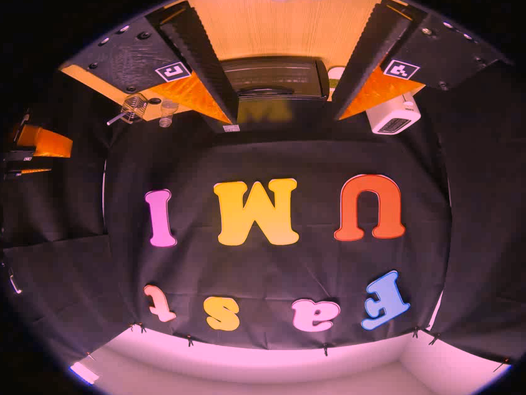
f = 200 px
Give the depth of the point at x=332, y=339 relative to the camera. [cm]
69.5
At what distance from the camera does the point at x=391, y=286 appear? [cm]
65.4
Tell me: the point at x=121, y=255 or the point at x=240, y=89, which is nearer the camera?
point at x=240, y=89
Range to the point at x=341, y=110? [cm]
12.1
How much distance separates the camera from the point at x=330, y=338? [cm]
69.8
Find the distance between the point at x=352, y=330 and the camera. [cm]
68.2
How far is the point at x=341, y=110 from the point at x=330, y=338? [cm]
106.4
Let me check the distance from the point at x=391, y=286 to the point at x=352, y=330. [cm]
32.7
